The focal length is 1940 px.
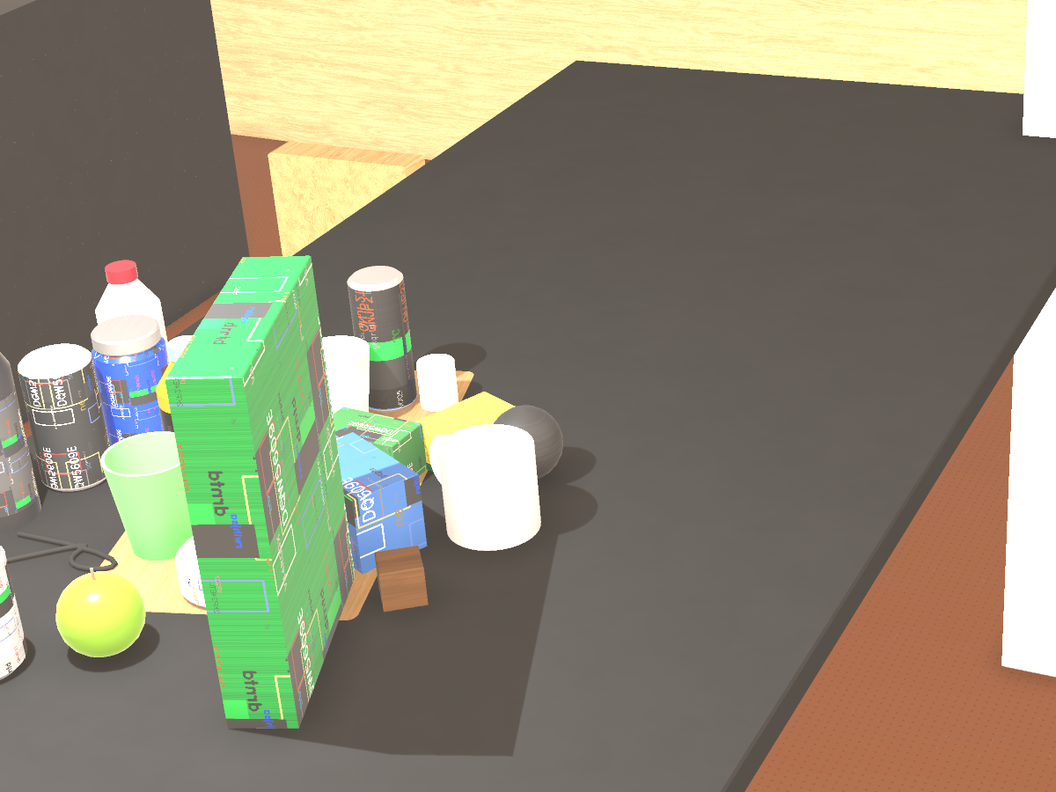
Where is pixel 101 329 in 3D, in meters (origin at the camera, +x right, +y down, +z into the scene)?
(-0.393, -0.061, 1.789)

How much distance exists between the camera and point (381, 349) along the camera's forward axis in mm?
1829

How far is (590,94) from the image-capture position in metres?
2.685

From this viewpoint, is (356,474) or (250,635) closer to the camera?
(250,635)

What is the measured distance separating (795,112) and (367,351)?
96.4 centimetres

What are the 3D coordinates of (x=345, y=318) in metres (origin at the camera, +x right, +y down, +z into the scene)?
(-0.195, -0.083, 2.071)

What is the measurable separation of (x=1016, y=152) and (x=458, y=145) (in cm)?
71.0

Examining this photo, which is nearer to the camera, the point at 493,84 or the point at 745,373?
the point at 745,373

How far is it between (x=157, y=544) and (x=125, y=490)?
0.059 meters

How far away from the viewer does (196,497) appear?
4.383 ft

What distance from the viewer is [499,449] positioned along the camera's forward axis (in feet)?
5.462

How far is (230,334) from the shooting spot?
4.432 feet

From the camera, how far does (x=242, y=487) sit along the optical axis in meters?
1.327

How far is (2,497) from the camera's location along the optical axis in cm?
169.9

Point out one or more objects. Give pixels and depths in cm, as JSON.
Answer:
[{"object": "mug", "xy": [487, 494], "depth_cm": 159.7}, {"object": "block", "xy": [401, 578], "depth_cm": 153.8}]

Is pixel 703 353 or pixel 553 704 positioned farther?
pixel 703 353

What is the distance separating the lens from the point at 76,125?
3718 mm

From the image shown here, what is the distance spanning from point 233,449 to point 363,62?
364.4 cm
